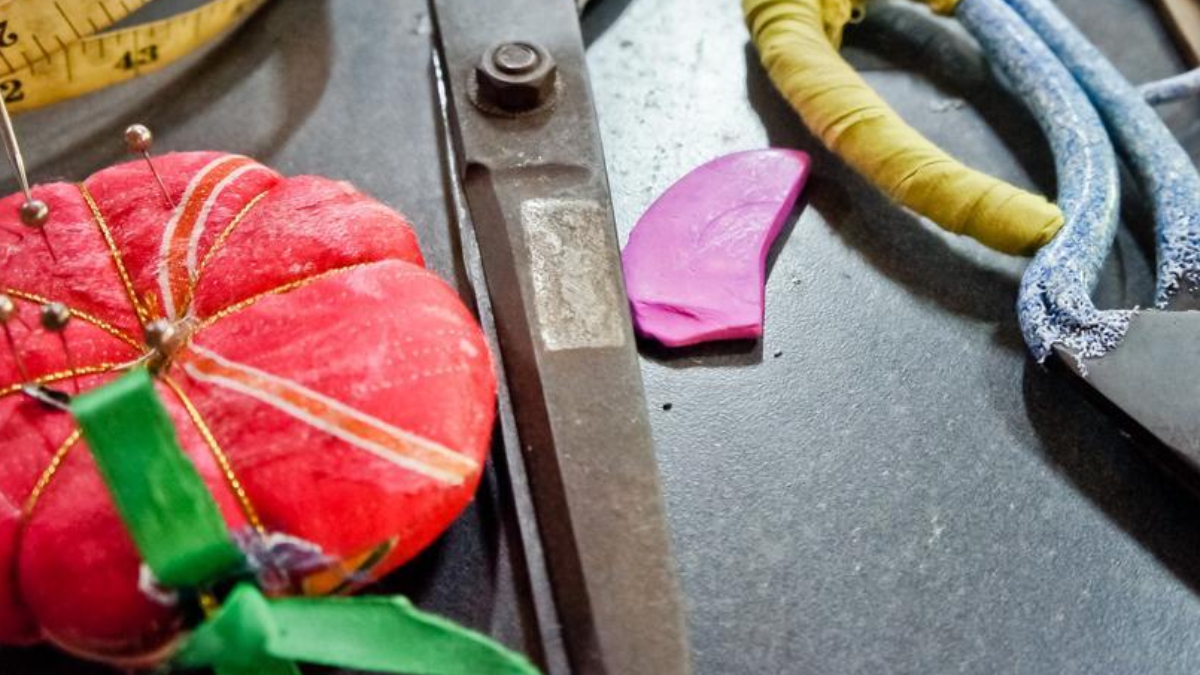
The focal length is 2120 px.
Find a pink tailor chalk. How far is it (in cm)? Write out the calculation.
Position in the image: (711, 248)
Opposite edges: (652, 338), (775, 149)
Size in the image = sqrt((775 - 652)^2 + (338 - 149)^2) = 225 px
Physical size: about 4.4 cm
Depth = focal length * physical size / size in the image = 2120 * 4.4 / 225 = 41.5 cm
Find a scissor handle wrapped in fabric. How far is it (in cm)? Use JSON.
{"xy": [1032, 73], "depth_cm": 43.1}
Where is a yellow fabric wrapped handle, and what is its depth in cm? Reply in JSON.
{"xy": [841, 97], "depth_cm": 42.0}
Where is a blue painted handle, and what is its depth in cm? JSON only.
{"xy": [1121, 112], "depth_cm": 42.6}
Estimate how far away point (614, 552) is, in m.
0.36
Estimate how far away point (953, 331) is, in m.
0.41
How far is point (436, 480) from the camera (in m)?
0.36
